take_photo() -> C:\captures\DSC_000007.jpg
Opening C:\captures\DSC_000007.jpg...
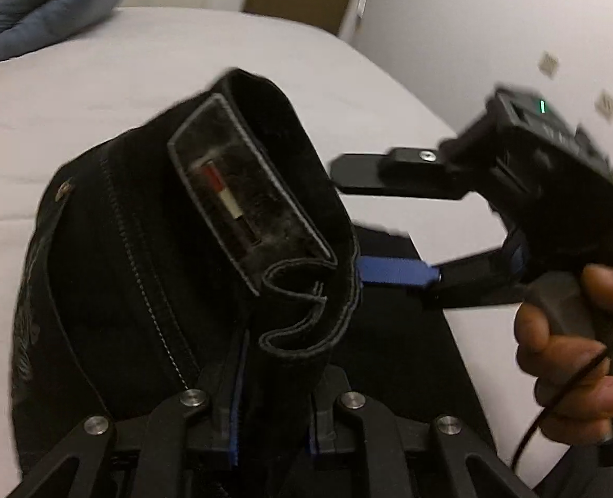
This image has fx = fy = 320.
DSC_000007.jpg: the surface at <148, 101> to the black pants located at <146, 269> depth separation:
281 millimetres
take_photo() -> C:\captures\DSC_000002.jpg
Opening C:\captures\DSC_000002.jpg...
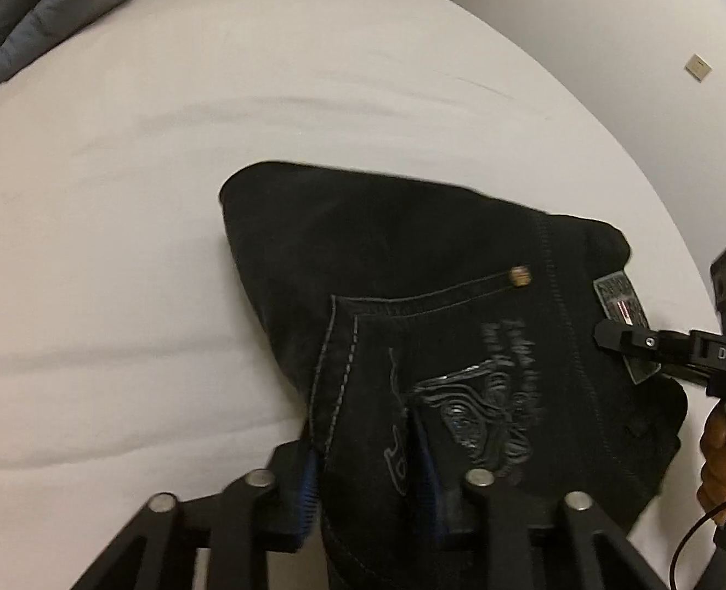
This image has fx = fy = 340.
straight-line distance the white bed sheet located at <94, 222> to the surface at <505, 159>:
301 millimetres
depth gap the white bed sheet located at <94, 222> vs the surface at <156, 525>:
95 millimetres
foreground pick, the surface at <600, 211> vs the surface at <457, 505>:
The surface at <457, 505>
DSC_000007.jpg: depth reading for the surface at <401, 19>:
1569 millimetres
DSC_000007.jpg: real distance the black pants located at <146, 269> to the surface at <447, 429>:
123 millimetres
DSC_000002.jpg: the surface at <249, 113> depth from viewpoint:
211 millimetres
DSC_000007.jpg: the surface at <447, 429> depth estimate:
68 millimetres
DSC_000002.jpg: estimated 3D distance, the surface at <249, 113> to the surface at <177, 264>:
133 millimetres
